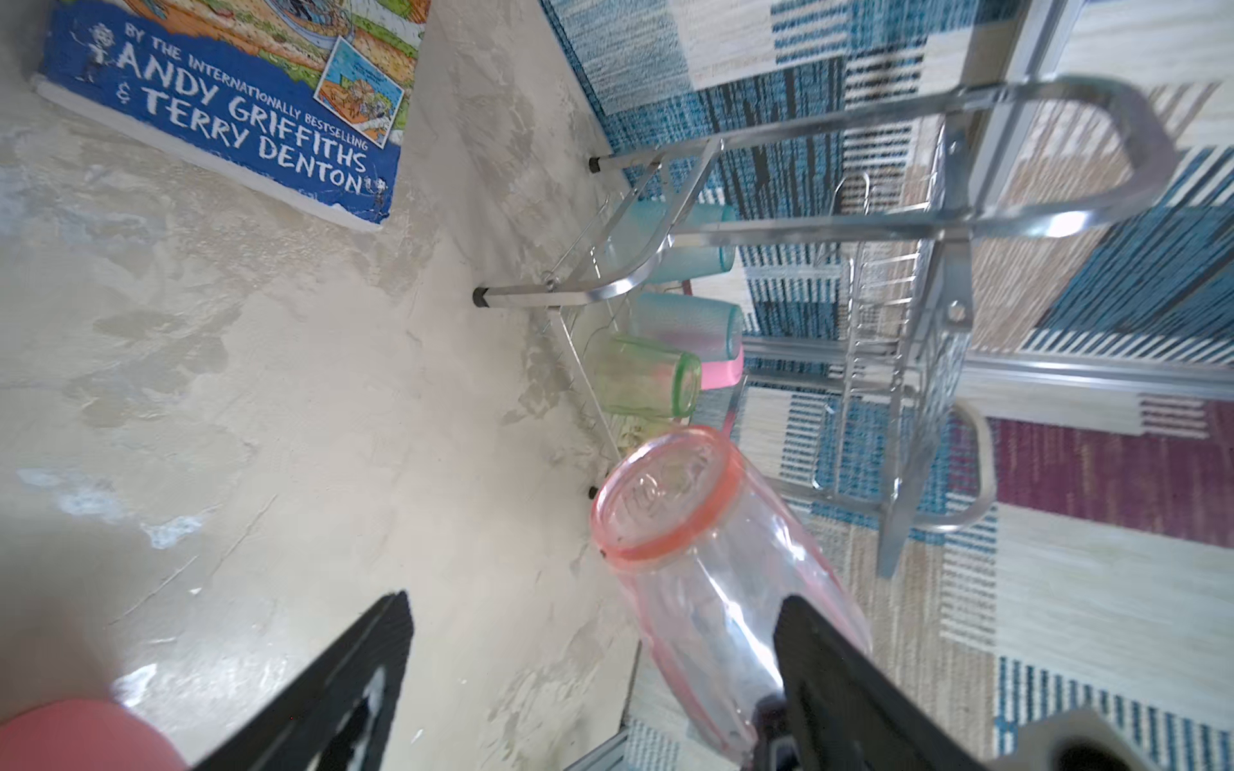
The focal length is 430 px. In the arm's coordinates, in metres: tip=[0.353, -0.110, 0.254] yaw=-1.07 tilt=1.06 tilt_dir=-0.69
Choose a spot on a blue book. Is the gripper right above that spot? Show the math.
Blue book: pixel (267, 89)
Spot straight below the gripper: (173, 448)
Error right in the image ≈ 0.040 m
Error up in the image ≈ 0.163 m
Image right, in the arm's axes = (cos(yaw), sin(yaw)) = (cos(-1.07), sin(-1.07)) = (0.480, -0.877)
Image up, in the arm's axes = (-sin(yaw), cos(yaw)) = (0.877, 0.480)
Move = error right × image right + error up × image up = 0.040 × (0.480, -0.877) + 0.163 × (0.877, 0.480) = (0.162, 0.043) m
Target = tip + move = (0.353, -0.110) + (0.162, 0.043) = (0.515, -0.067) m
Distance to move = √(0.162² + 0.043²) = 0.168 m
Lined up (within 0.02 m)? 0.168 ≥ 0.02, so no
